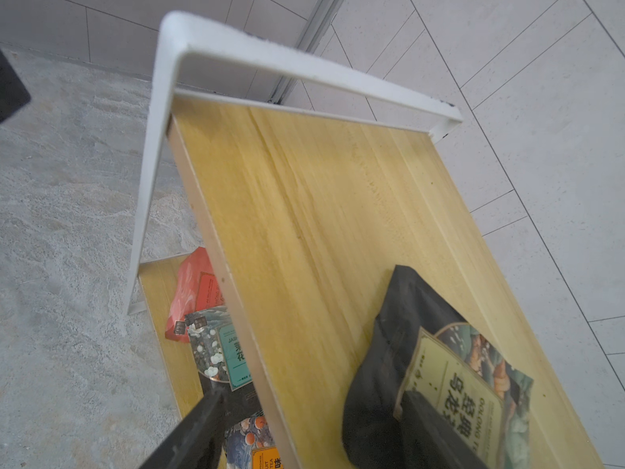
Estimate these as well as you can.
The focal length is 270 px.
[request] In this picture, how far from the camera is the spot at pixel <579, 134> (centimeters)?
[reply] approx. 31.4 cm
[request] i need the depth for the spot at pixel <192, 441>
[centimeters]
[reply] approx. 6.3 cm
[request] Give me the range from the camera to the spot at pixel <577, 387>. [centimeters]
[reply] approx. 32.7 cm
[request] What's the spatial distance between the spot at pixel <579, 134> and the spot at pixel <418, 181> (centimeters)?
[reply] approx. 28.3 cm
